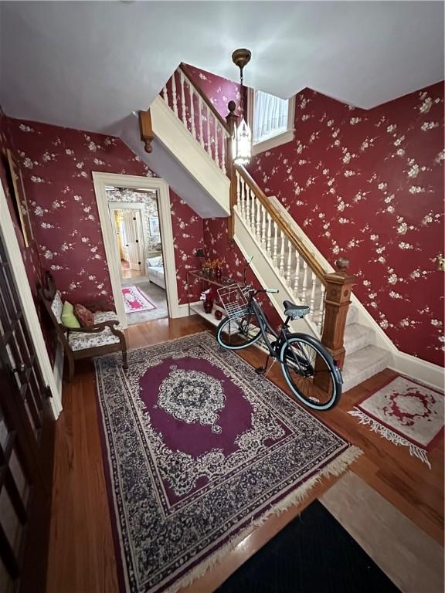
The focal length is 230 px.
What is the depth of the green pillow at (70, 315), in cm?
251.5
